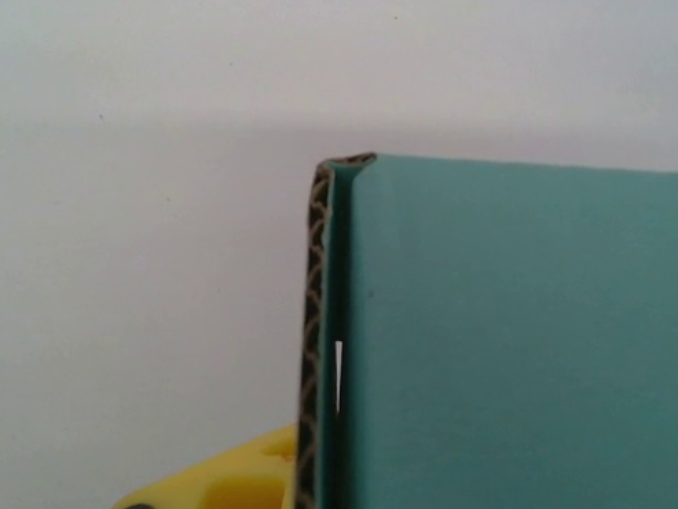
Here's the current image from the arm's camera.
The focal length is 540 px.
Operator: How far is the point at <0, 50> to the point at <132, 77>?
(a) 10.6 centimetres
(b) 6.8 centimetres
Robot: b
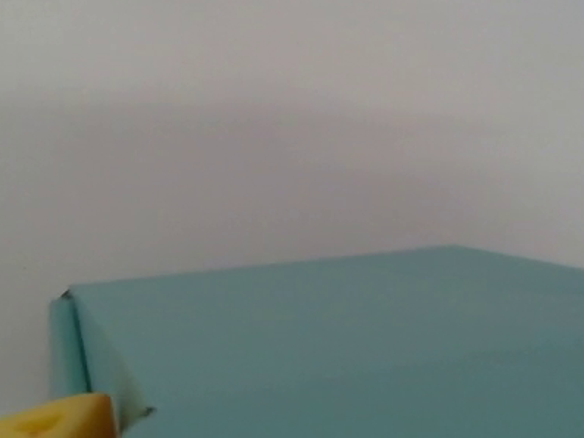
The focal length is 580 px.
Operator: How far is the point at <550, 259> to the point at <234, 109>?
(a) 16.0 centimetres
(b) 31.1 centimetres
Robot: a
